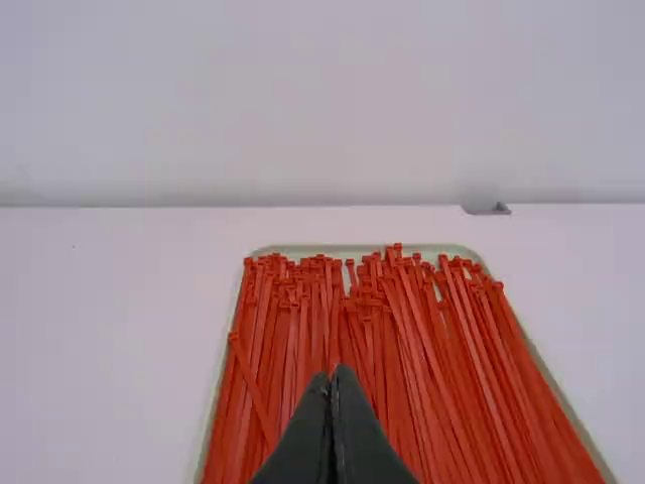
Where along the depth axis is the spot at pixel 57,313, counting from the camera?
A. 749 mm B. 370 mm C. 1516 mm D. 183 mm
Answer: B
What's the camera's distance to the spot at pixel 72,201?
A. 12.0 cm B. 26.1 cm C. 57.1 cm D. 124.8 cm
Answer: C
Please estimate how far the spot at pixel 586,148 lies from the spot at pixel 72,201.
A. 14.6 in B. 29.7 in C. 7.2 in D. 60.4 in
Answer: B
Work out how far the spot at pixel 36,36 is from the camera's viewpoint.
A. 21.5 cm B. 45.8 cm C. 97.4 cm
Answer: B
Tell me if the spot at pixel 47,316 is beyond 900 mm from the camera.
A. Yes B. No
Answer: B
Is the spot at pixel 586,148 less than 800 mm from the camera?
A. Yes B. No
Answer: A
